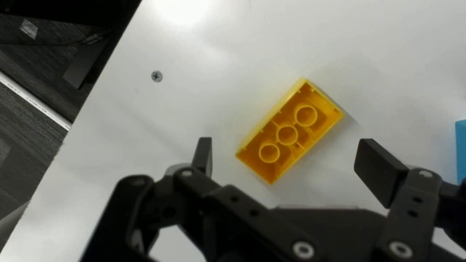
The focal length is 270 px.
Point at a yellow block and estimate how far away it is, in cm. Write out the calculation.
Location: (304, 114)
Edges: (252, 169), (324, 94)
Size in pixels = √((324 − 252)² + (169 − 94)²) = 104 px
Physical size ≈ 6.6 cm
Depth = focal length × physical size ÷ size in pixels = 270 × 6.6 ÷ 104 = 17.1 cm
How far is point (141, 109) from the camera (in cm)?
19.4
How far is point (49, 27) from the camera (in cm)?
100.0
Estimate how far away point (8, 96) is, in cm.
112.5
